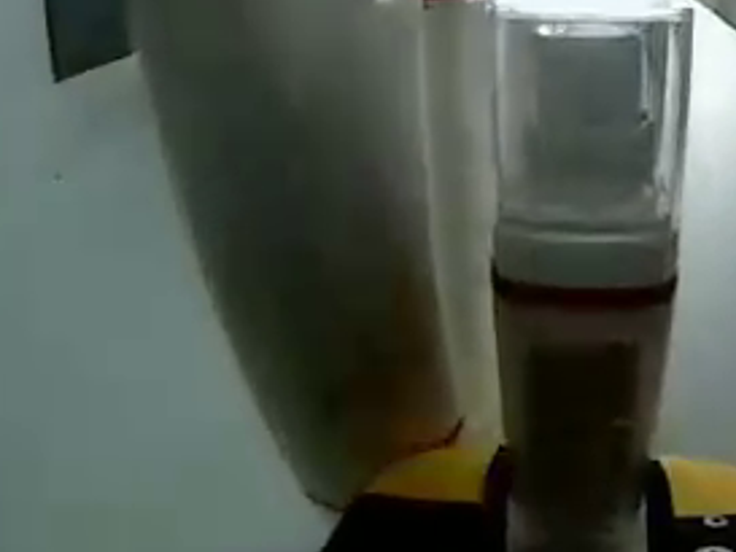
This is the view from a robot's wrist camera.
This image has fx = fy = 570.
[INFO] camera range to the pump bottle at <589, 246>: 7.1 cm
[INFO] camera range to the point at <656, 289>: 7.0 cm
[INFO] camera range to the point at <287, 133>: 7.2 cm
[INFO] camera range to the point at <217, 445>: 17.2 cm
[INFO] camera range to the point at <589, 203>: 7.1 cm
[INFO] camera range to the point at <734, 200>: 24.7 cm
